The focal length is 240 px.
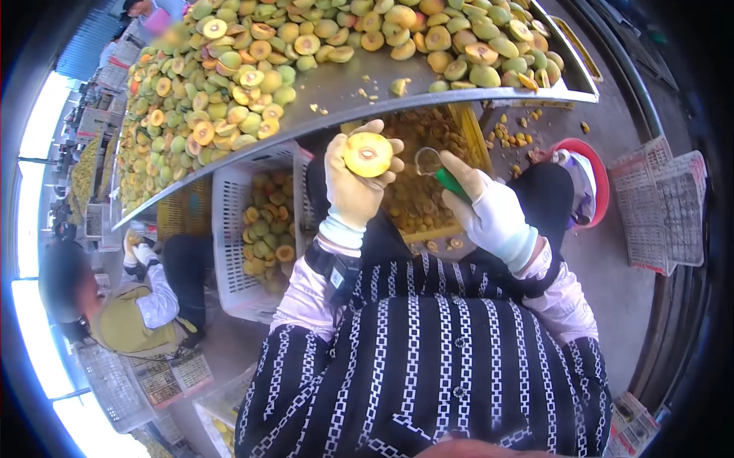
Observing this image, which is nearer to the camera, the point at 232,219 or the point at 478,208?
the point at 478,208

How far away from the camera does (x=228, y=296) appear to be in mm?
703

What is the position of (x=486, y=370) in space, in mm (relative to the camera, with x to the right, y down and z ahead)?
(117, 135, 173)

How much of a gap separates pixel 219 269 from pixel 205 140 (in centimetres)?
45.1

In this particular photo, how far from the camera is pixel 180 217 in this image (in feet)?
3.334

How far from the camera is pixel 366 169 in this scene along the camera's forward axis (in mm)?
285

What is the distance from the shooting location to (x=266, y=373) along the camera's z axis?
19.9 centimetres

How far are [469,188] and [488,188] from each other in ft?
0.082

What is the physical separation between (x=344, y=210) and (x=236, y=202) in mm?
692

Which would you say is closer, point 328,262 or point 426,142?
point 328,262

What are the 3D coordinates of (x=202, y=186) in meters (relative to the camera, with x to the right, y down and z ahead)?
(-0.768, -0.207, 0.906)

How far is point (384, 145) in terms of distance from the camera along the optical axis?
11.10 inches

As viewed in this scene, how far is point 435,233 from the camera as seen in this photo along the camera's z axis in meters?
0.565

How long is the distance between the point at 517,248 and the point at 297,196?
1.703ft

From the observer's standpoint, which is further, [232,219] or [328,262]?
[232,219]

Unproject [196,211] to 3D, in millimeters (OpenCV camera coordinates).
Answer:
(-757, -81, 854)

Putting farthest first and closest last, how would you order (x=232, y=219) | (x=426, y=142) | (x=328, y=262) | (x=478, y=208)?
(x=232, y=219) → (x=426, y=142) → (x=328, y=262) → (x=478, y=208)

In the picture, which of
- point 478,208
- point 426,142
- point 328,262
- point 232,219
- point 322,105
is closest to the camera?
point 478,208

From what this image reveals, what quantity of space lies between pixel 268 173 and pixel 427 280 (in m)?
0.740

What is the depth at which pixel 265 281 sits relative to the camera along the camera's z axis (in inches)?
33.83

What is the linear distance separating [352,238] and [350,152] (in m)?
0.119

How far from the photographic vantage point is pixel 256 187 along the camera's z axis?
0.823 m

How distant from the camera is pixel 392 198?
0.714m
